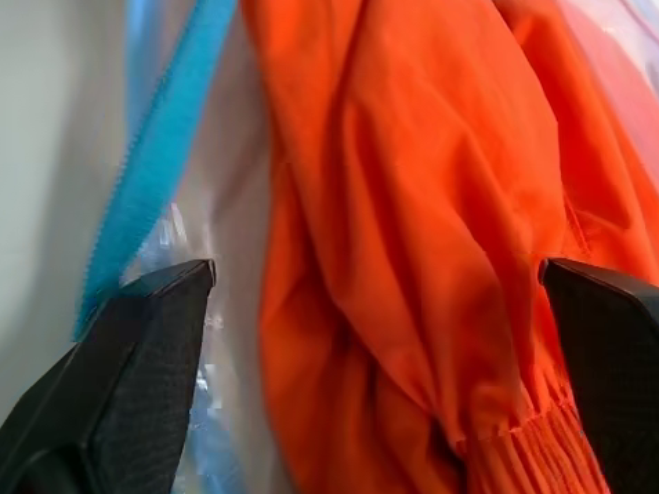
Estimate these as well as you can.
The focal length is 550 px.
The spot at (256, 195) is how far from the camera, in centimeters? 11 centimeters
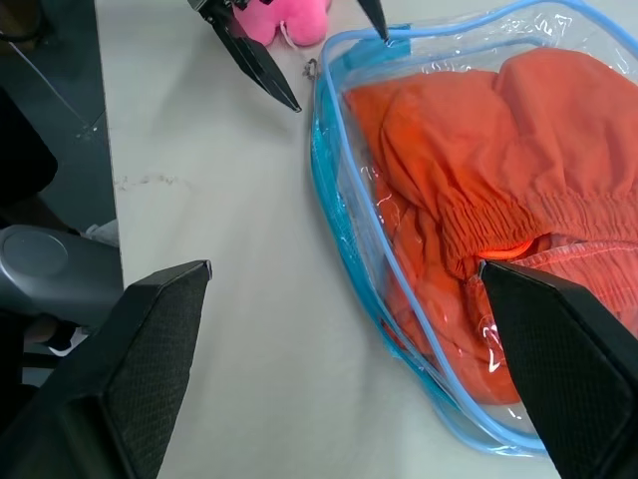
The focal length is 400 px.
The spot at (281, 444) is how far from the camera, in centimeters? 18 centimeters
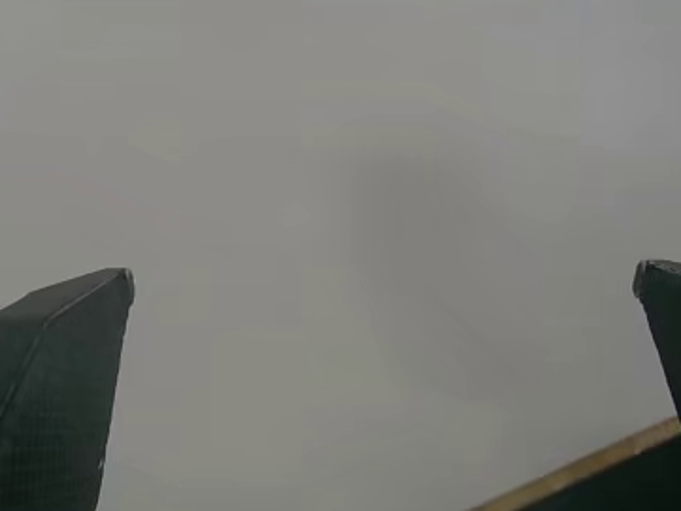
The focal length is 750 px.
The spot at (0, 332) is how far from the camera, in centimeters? 7 centimeters
